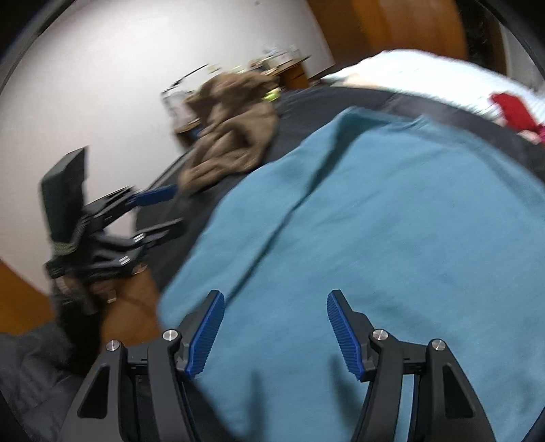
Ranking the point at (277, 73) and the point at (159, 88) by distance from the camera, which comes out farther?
point at (277, 73)

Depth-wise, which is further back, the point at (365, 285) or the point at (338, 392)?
point at (365, 285)

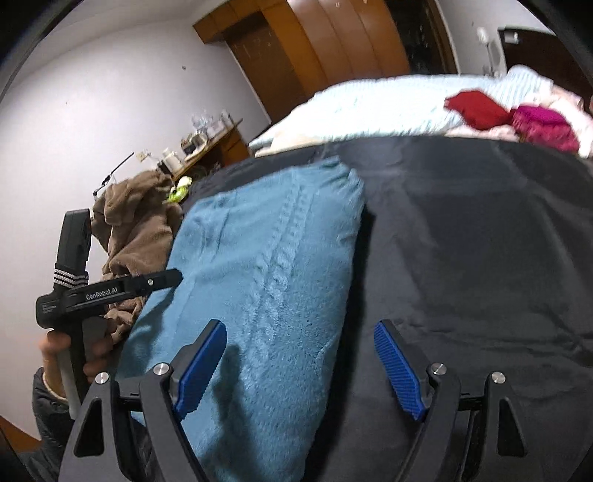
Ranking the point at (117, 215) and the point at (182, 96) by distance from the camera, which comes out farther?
point at (182, 96)

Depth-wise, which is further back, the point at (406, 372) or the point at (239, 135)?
point at (239, 135)

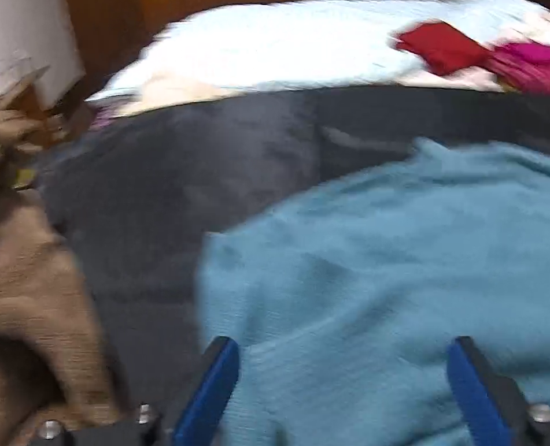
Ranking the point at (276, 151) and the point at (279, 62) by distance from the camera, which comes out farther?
point at (279, 62)

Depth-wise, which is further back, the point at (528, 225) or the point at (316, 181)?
point at (316, 181)

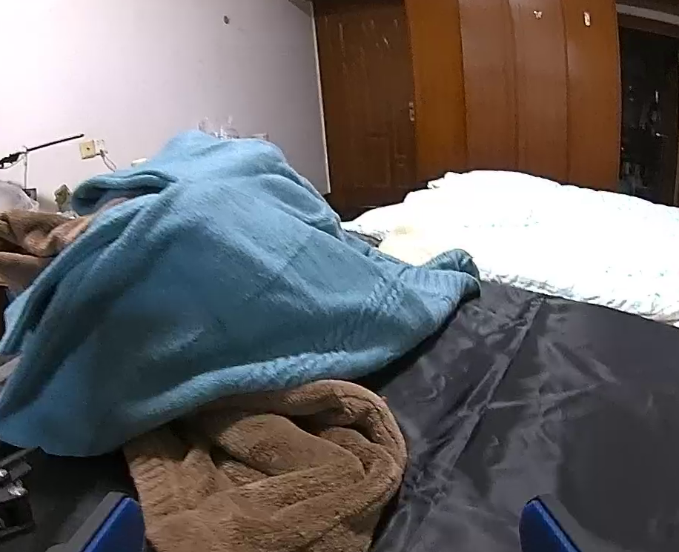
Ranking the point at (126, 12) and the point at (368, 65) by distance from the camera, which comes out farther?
point at (368, 65)

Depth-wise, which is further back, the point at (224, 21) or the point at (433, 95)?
point at (433, 95)

